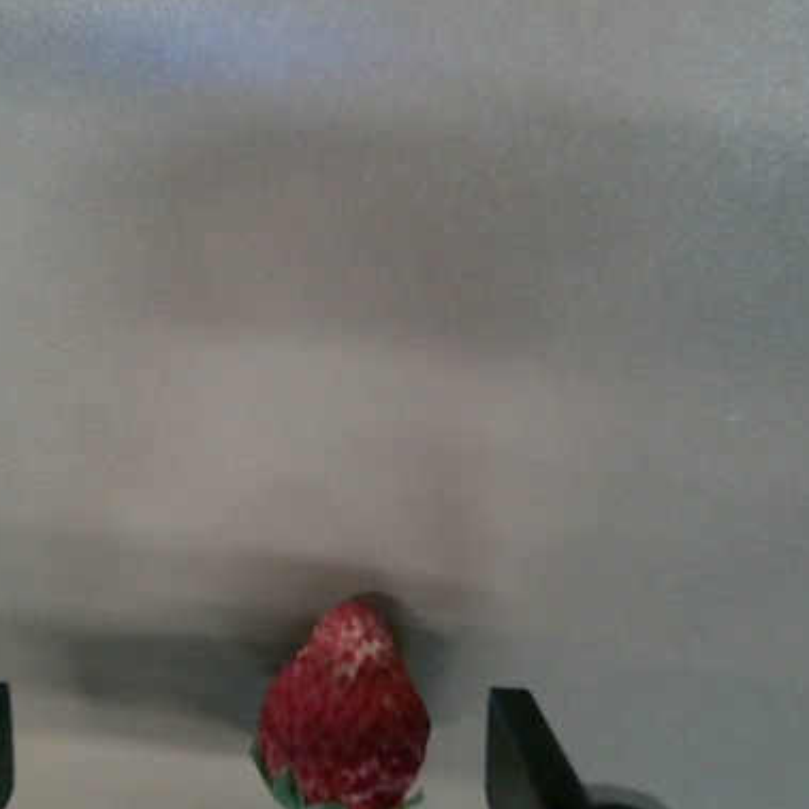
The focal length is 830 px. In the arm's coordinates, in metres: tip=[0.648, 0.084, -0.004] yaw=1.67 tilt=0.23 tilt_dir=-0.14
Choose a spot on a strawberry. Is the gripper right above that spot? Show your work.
Strawberry: at (338, 754)
Where the gripper would land: (258, 707)
Error right in the image ≈ 0.016 m
Error up in the image ≈ 0.013 m (measured in the arm's xy plane; from this camera angle, the point appears below the landing spot)
Image right, in the arm's axes = (cos(yaw), sin(yaw)) = (cos(1.67), sin(1.67)) = (-0.099, 0.995)
Image up, in the arm's axes = (-sin(yaw), cos(yaw)) = (-0.995, -0.099)
Move = error right · image right + error up · image up = 0.016 · (-0.099, 0.995) + 0.013 · (-0.995, -0.099) = (-0.015, 0.015) m
New position = tip + move = (0.648, 0.084) + (-0.015, 0.015) = (0.633, 0.099) m
Length of the move = √((-0.015)² + 0.015²) = 0.021 m
Lined up (within 0.02 m)? 0.021 ≥ 0.02, so no
